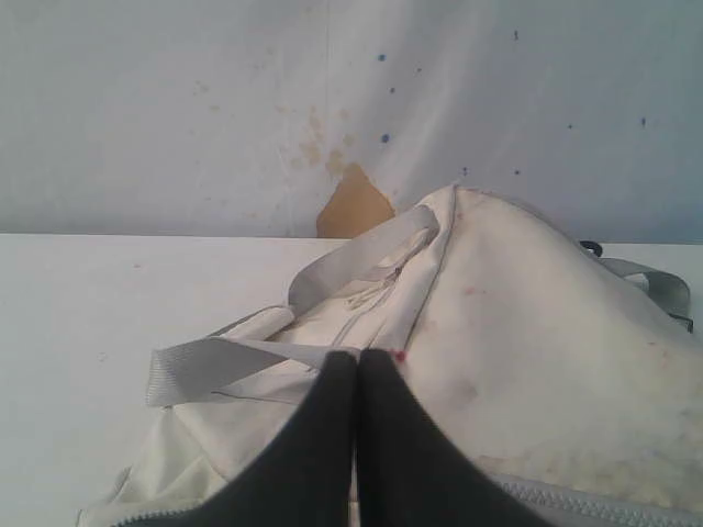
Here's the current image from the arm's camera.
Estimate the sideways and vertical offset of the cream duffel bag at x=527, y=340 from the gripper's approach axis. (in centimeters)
right by 11.8 cm, down by 12.0 cm

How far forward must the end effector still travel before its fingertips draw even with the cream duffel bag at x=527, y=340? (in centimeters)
around 21.8 cm

